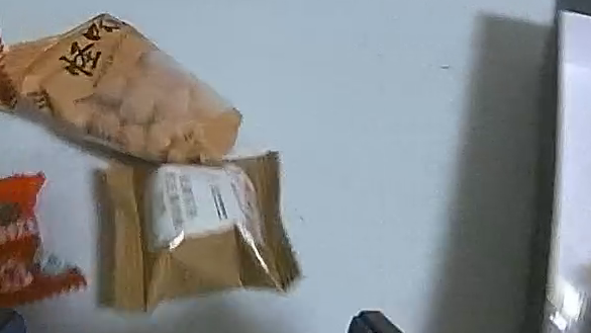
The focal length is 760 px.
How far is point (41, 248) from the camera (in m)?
0.270
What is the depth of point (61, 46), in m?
0.281
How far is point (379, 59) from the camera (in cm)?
33.0
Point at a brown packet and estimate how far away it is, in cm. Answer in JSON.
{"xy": [181, 229], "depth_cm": 23.3}
